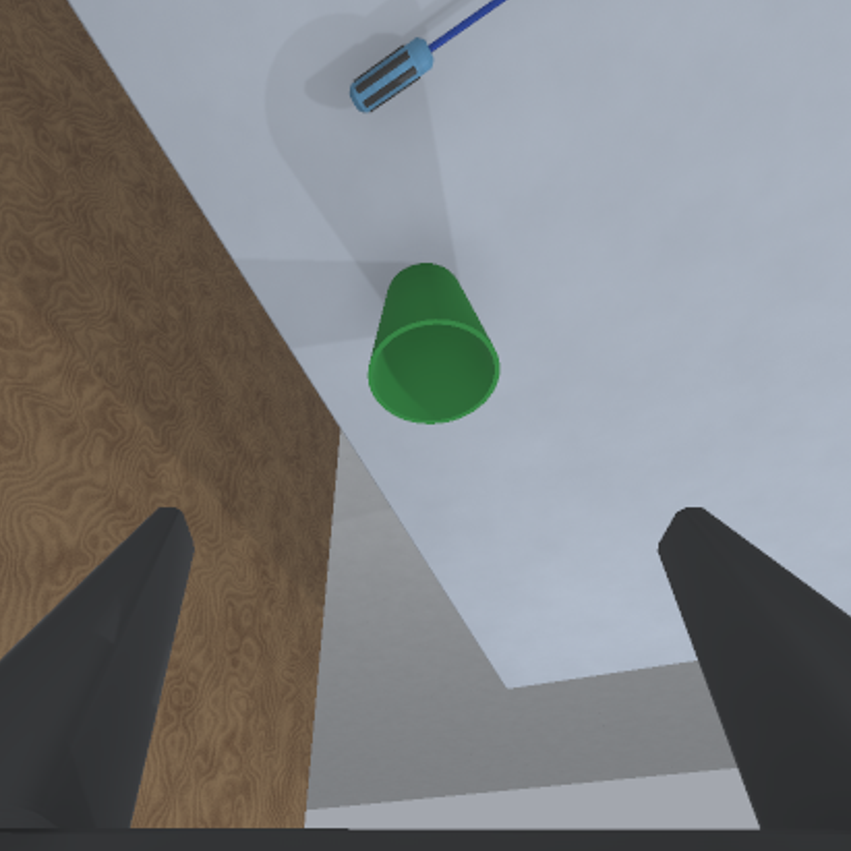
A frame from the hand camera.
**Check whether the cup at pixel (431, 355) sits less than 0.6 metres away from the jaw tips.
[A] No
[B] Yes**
B

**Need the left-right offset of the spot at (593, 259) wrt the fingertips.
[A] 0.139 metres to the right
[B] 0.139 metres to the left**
A

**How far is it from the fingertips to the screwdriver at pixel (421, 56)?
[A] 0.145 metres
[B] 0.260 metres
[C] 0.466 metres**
B

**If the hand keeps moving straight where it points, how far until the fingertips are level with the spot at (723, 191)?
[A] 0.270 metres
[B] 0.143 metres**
A

